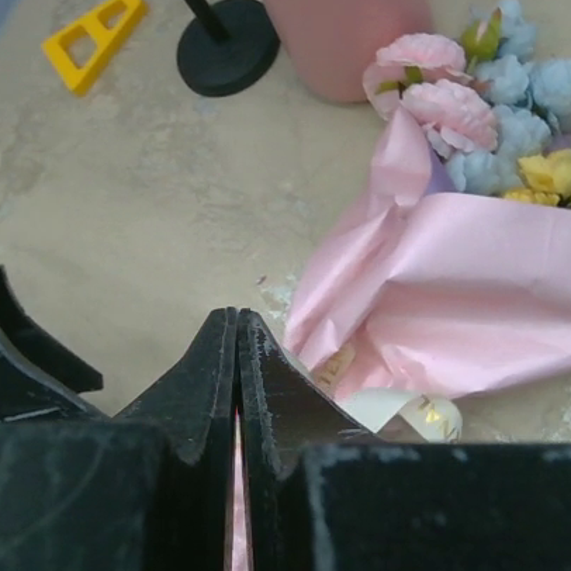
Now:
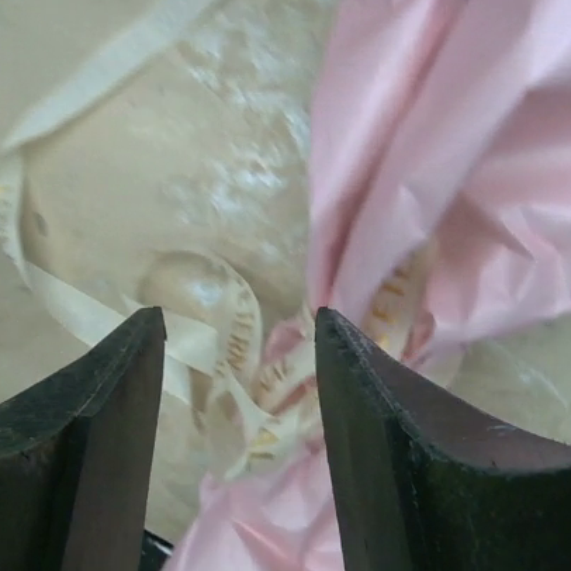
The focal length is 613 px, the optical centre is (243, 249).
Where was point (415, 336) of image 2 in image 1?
hidden
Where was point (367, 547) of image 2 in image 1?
on the gripper
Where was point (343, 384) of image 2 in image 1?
on the gripper
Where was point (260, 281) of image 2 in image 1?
hidden
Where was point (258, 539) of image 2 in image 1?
out of view
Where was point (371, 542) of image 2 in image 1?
on the gripper
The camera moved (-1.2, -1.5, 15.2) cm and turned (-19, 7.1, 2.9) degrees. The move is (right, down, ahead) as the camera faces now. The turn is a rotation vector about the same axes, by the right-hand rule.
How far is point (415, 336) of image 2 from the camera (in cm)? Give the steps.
Same point in image 1: hidden, so can't triangulate
Depth by eye ≈ 23.3 cm
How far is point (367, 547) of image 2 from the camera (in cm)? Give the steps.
Same point in image 1: it moves with the camera, so can't triangulate
Depth by eye ≈ 9.0 cm
